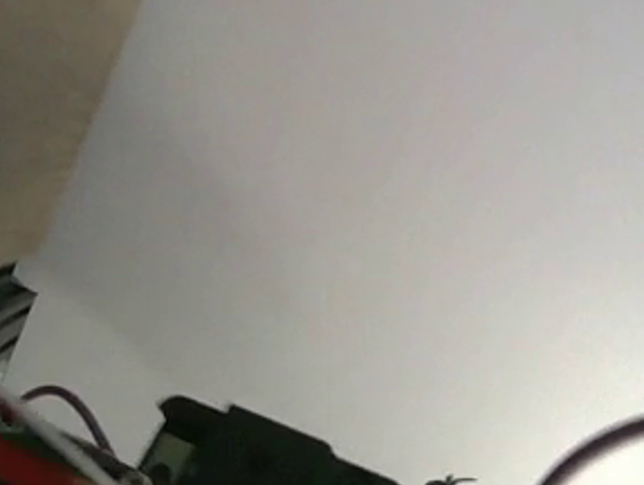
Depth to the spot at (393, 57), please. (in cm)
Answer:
79.3 centimetres
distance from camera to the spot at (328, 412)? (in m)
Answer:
0.803 metres
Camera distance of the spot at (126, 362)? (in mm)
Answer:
786 millimetres
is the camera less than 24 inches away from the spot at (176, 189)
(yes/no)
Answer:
No
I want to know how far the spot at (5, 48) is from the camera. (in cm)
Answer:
43.0 centimetres
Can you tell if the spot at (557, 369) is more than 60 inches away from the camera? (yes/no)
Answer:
No
